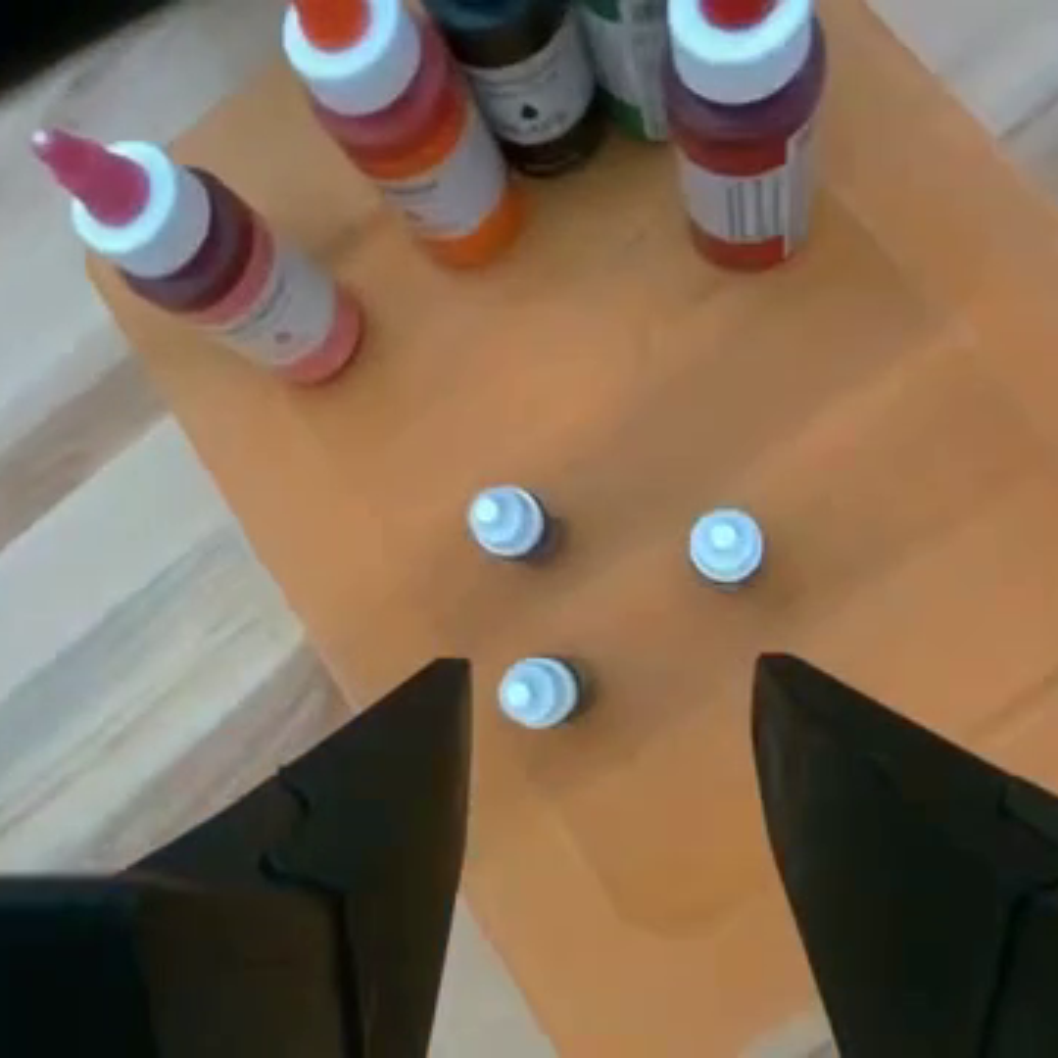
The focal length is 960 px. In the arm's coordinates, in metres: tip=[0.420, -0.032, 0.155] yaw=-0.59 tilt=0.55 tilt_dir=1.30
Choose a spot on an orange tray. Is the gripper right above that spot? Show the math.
Orange tray: pixel (997, 559)
Going straight down, the gripper lands at: (678, 702)
Offset right in the image: about 0.083 m
Offset up in the image: about 0.035 m
Image right, in the arm's axes = (cos(yaw), sin(yaw)) = (cos(-0.59), sin(-0.59)) = (0.831, -0.556)
Image up, in the arm's axes = (-sin(yaw), cos(yaw)) = (0.556, 0.831)
Move = offset right * image right + offset up * image up = 0.083 * (0.831, -0.556) + 0.035 * (0.556, 0.831) = (0.088, -0.017) m
New position = tip + move = (0.420, -0.032) + (0.088, -0.017) = (0.508, -0.049) m
Length of the move = sqrt(0.088^2 + (-0.017)^2) = 0.090 m
Lined up (within 0.02 m)? 0.090 >= 0.02, so no
